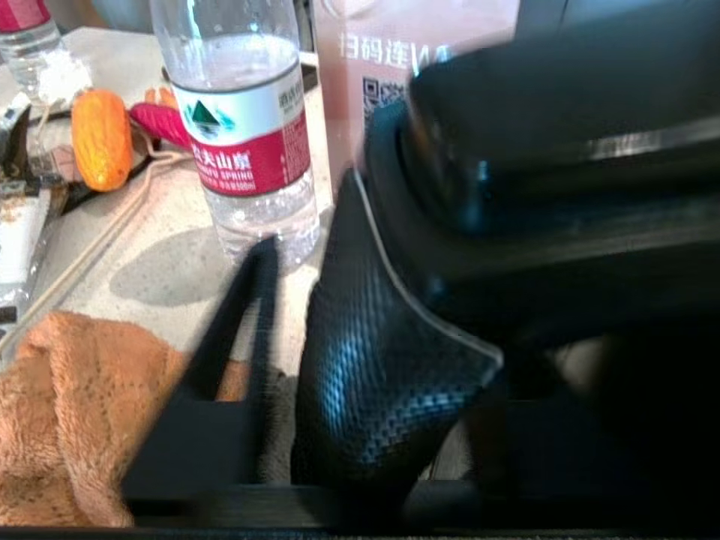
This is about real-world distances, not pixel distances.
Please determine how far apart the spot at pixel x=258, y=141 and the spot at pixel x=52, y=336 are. 125 millimetres
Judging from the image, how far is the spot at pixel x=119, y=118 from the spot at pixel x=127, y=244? 119 millimetres
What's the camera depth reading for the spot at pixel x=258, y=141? 230 millimetres
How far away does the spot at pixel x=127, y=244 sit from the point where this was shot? 317 millimetres
